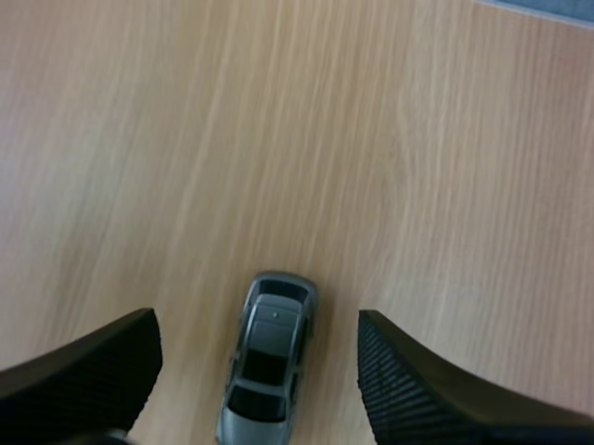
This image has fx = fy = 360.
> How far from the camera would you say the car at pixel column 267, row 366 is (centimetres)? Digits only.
11.9
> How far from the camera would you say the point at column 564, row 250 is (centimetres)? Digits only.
15.1
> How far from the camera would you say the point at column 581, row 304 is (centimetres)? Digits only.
14.9
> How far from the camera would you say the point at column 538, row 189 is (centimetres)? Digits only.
15.3
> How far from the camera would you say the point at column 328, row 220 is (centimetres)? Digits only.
14.8
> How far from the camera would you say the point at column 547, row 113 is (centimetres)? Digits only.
15.7
